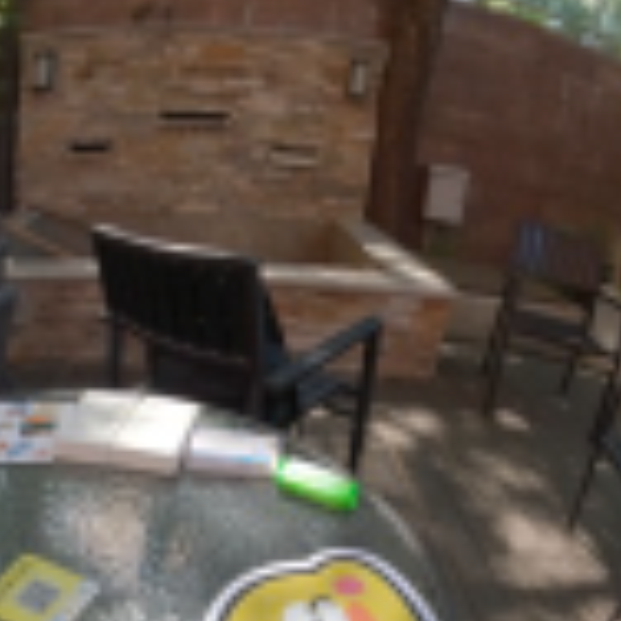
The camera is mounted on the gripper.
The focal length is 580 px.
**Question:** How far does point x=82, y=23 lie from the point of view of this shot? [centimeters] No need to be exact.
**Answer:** 379

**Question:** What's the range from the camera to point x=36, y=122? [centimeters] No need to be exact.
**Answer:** 378

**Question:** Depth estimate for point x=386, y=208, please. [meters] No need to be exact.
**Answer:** 4.28

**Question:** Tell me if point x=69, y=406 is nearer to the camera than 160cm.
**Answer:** yes

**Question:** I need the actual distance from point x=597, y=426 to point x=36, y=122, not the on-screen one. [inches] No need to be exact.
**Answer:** 161

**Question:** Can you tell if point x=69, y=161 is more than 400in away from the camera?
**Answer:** no

